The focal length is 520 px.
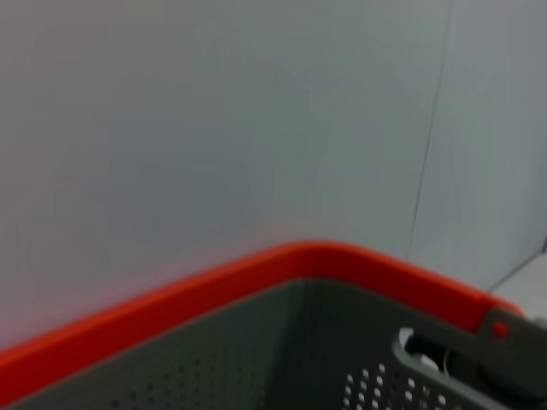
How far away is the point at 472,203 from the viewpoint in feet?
1.727

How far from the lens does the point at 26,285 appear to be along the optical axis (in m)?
0.227

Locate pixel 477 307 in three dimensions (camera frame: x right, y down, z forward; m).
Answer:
(0.114, 0.054, 0.286)

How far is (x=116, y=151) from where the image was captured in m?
0.235

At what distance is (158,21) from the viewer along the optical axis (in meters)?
0.228

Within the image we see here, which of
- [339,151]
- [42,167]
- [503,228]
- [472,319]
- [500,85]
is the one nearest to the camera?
[42,167]

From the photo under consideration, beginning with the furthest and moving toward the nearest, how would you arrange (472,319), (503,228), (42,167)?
(503,228) → (472,319) → (42,167)

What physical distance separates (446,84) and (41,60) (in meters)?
0.315

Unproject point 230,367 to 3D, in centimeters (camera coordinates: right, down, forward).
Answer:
(-2.3, 9.9, 32.5)

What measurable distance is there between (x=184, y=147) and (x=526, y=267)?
0.620 m

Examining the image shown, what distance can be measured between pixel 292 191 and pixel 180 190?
0.086 metres

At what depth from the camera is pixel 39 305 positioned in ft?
0.770

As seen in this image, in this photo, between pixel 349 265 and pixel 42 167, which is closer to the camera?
pixel 42 167

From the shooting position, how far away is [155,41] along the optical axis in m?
0.230

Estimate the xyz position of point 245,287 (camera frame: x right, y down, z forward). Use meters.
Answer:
(-0.013, 0.047, 0.312)

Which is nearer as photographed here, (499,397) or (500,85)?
(499,397)

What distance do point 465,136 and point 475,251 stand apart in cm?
16.5

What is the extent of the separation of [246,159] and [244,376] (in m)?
0.144

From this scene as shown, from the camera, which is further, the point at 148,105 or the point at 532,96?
the point at 532,96

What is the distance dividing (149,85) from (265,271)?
0.137 meters

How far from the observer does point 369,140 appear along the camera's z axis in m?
0.368

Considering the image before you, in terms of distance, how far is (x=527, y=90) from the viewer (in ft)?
1.751

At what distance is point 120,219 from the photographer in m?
0.248
